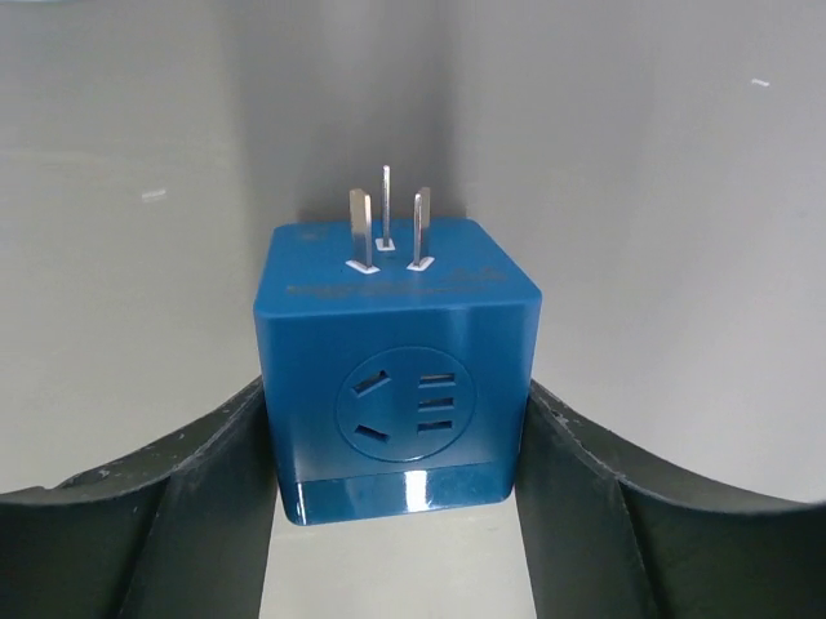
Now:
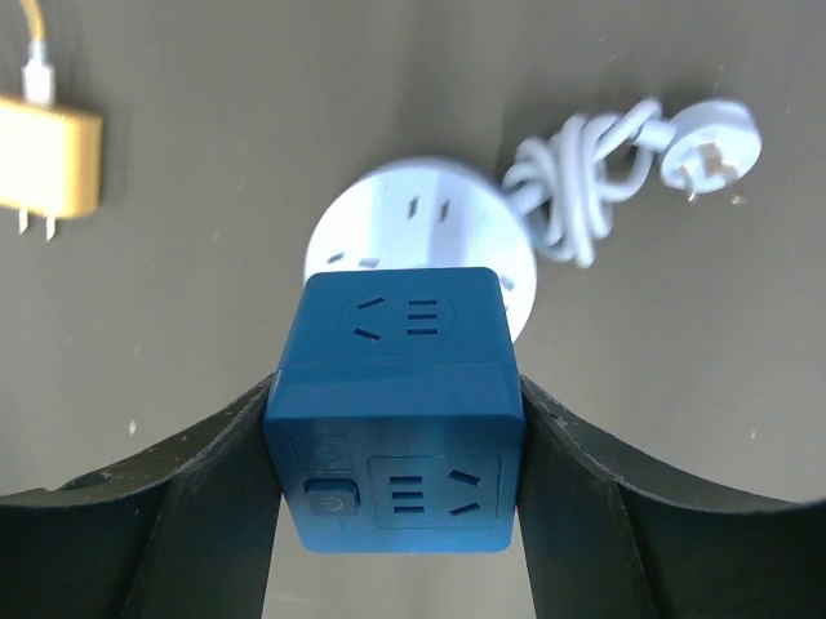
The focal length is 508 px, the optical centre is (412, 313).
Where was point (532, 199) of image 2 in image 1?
out of view
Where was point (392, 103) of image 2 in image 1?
out of view
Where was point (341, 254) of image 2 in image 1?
out of view
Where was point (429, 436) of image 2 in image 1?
moved
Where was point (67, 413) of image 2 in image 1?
out of view
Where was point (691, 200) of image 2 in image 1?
out of view
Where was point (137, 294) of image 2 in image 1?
out of view
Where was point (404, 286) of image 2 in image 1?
moved
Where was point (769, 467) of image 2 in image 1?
[796, 153]
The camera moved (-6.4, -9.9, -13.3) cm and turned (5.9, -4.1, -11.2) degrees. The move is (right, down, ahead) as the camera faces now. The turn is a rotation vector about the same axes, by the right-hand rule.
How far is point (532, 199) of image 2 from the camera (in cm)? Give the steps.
Match in image 1: out of view, so can't triangulate
Depth by eye ≈ 21.0 cm
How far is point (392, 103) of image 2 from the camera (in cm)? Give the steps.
Match in image 1: out of view, so can't triangulate
Depth by eye ≈ 22.1 cm
